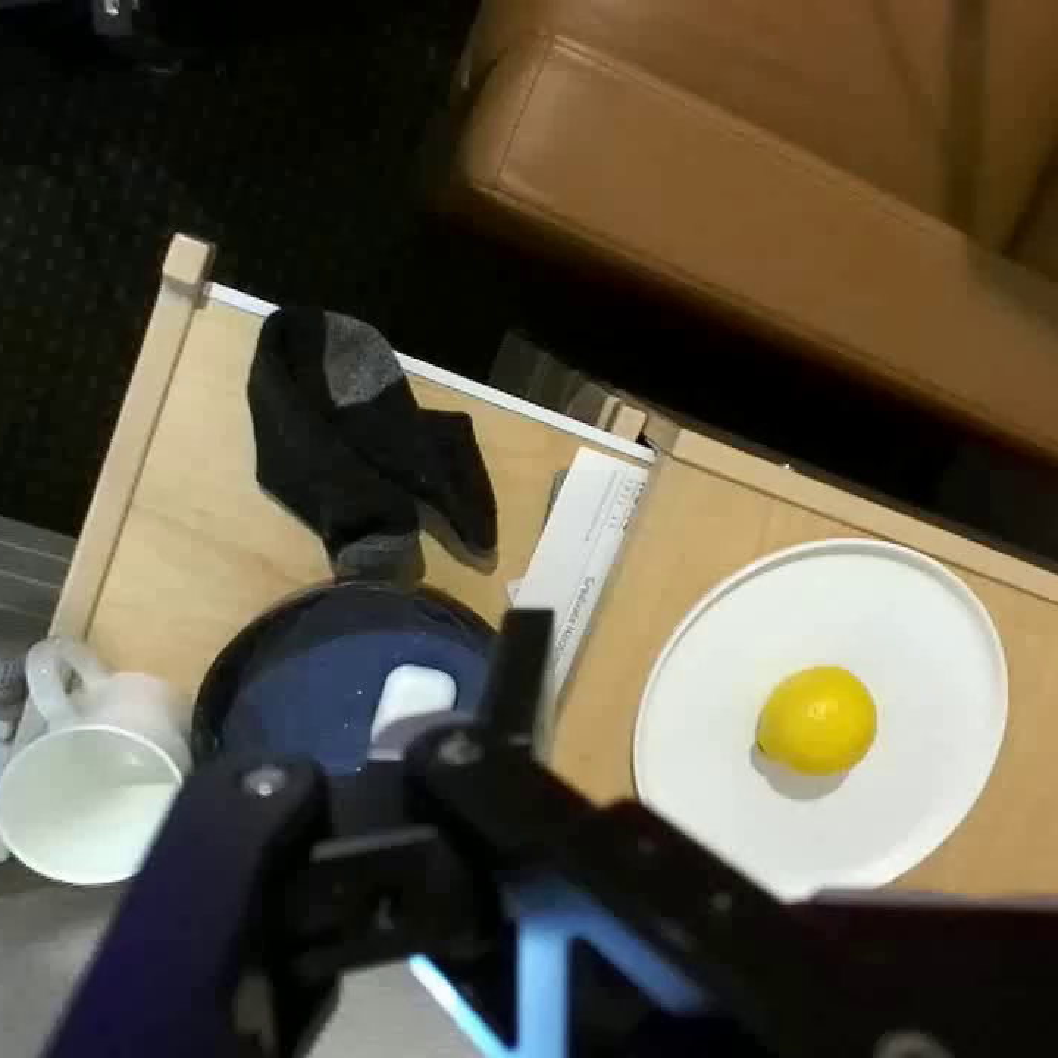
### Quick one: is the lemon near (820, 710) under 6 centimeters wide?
no

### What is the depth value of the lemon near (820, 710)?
Along the camera's viewing axis, the lemon near (820, 710) is 66.2 centimeters out.

